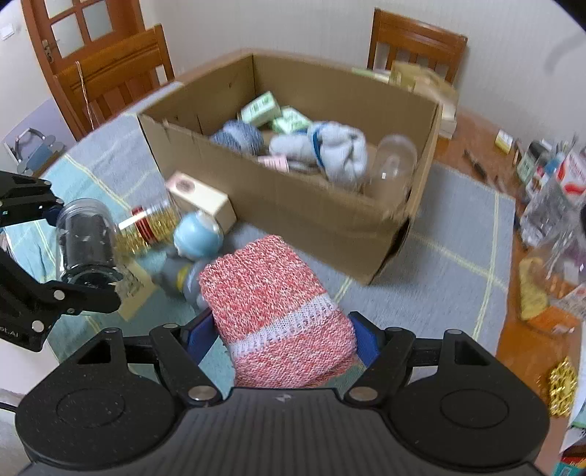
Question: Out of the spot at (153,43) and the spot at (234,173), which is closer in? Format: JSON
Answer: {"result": "spot at (234,173)"}

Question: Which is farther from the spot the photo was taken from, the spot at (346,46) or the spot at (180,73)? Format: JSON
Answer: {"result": "spot at (180,73)"}

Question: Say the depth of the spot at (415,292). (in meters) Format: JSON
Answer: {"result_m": 0.240}

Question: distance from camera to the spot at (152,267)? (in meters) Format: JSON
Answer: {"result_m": 0.262}

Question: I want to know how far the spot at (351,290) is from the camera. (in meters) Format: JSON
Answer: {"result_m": 0.245}

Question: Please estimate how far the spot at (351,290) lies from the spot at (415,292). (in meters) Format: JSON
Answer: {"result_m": 0.066}

